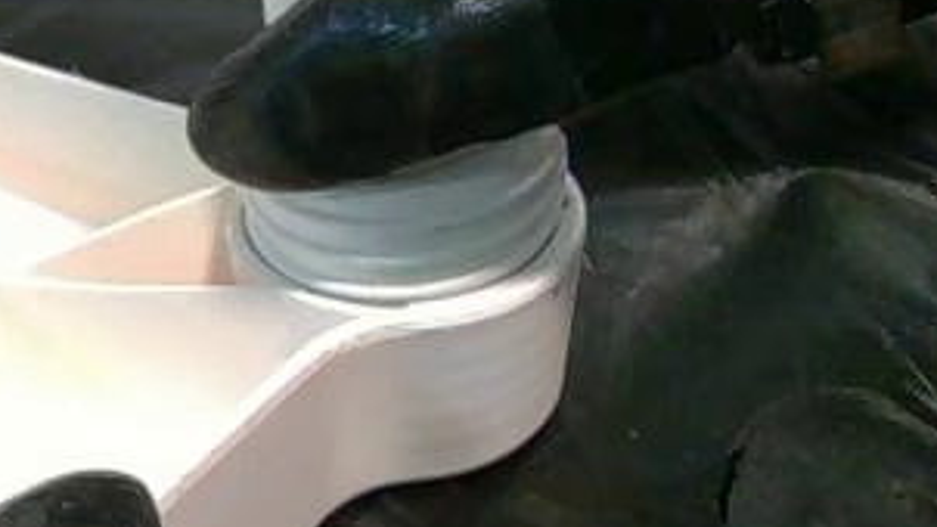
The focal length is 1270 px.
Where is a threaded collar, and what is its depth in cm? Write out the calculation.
Position in the image: (398, 227)
Endpoints: (265, 263), (563, 198)
Size in pixels = √((563 - 265)² + (263 - 198)²) = 305 px
Actual size ≈ 4.0 cm
Depth = focal length · actual size / size in pixels = 1270 · 4.0 / 305 = 16.7 cm
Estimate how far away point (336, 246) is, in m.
0.164
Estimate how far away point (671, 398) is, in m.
0.199
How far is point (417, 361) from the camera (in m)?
0.166
